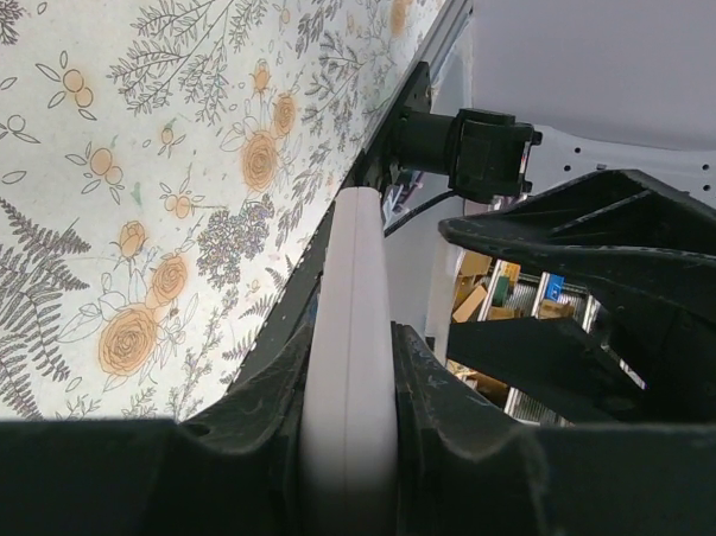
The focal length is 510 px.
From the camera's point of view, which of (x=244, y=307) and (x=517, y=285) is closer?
(x=244, y=307)

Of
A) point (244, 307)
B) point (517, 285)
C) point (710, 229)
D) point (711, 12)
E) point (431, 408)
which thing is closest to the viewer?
point (431, 408)

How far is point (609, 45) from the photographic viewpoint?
0.708 m

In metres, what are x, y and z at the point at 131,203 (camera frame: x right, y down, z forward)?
(-0.115, -0.033, 0.261)

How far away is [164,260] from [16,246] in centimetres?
8.6

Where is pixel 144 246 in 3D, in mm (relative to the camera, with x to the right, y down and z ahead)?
(-115, -12, 276)

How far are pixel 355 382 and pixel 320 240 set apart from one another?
381 mm

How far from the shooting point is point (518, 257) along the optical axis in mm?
181

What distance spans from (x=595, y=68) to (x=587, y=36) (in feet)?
0.176

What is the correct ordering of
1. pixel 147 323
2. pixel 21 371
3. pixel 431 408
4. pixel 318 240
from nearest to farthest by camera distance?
1. pixel 431 408
2. pixel 21 371
3. pixel 147 323
4. pixel 318 240

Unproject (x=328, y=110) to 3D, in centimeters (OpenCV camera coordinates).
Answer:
(-2.4, -13.1, 42.6)

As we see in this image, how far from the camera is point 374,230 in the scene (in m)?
0.154

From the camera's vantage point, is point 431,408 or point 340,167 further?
point 340,167

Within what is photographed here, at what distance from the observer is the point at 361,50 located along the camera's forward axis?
1.493ft

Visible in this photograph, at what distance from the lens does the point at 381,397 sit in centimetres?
8.8

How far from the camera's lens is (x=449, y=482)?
6.0cm

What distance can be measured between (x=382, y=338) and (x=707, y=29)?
0.765 m

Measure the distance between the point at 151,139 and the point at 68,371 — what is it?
0.402 ft

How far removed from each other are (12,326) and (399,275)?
528 millimetres

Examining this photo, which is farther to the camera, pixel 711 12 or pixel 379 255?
pixel 711 12

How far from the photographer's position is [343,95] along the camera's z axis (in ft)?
1.454

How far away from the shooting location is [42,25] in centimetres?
20.2

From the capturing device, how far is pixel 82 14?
8.51 inches
